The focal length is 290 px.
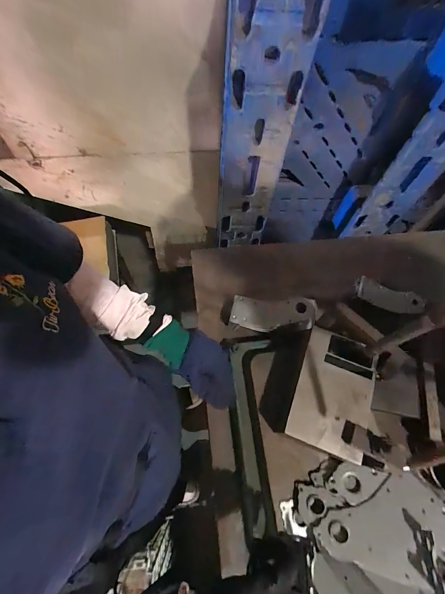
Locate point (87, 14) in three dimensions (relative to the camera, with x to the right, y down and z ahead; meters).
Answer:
(-0.250, -0.522, 0.534)

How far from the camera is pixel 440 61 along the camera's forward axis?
604 millimetres

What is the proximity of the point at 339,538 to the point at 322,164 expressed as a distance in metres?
0.873

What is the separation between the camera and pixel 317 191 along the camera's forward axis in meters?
0.951

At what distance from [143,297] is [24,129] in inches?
24.22

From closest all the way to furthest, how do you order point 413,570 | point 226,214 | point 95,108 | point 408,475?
point 413,570 → point 408,475 → point 95,108 → point 226,214

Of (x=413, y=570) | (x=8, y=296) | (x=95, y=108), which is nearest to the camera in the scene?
(x=8, y=296)

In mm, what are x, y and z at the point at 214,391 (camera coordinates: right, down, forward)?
(-13, 156, 476)

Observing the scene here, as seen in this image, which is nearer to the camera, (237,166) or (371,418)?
(371,418)

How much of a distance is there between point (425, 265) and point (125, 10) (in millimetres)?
820

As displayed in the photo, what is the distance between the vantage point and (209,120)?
2.469 ft

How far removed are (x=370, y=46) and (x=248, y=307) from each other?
1.970ft

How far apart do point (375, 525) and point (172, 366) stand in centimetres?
37.0

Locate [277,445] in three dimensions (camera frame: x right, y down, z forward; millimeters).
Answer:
(96, 258, 502)

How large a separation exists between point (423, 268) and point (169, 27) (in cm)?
74.1

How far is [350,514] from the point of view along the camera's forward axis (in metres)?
0.421

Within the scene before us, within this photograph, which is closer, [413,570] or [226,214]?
[413,570]

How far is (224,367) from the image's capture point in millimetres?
471

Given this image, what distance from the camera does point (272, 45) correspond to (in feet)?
1.549

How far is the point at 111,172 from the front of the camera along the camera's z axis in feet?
2.866

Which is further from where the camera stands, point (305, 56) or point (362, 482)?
point (305, 56)

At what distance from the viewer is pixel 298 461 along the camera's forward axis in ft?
1.585

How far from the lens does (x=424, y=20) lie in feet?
1.744
